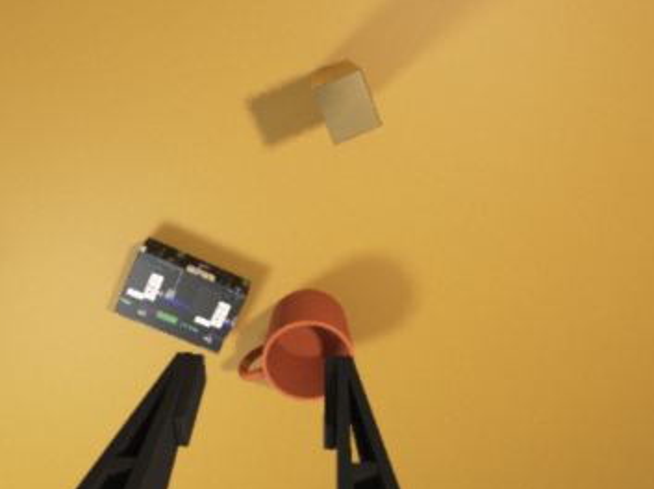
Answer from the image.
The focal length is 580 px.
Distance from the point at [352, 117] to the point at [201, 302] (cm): 24.8
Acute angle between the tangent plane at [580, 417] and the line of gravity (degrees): 90
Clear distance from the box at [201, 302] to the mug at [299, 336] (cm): 2.3
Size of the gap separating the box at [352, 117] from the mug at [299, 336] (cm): 16.5
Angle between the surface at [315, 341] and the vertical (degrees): 90
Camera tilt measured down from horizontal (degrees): 70
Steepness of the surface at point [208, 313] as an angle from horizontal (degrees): 0
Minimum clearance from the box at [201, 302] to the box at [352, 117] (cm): 17.5
